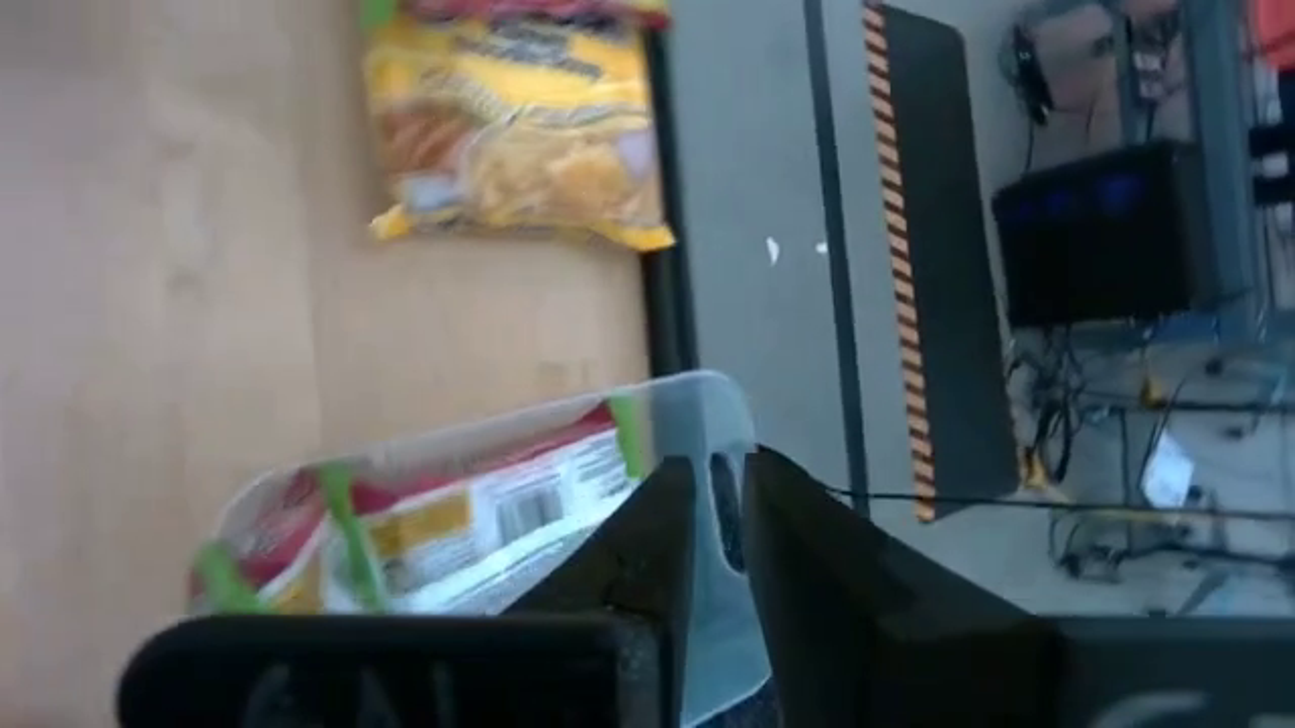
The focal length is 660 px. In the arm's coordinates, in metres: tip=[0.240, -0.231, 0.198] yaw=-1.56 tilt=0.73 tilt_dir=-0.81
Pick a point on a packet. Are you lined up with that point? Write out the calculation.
Packet: pixel (510, 102)
Going straight down, the gripper lands at: (410, 458)
Offset right in the picture: about 0.025 m
Offset up in the picture: about 0.149 m
Picture right, in the arm's axes = (cos(yaw), sin(yaw)) = (cos(-1.56), sin(-1.56)) = (0.011, -1.000)
Picture up, in the arm's axes = (-sin(yaw), cos(yaw)) = (1.000, 0.011)
Move = offset right * picture right + offset up * picture up = 0.025 * (0.011, -1.000) + 0.149 * (1.000, 0.011) = (0.149, -0.023) m
Goal = tip + move = (0.240, -0.231) + (0.149, -0.023) = (0.389, -0.254) m
Length of the move = sqrt(0.149^2 + (-0.023)^2) = 0.151 m
Lined up (within 0.02 m)? 0.151 >= 0.02, so no
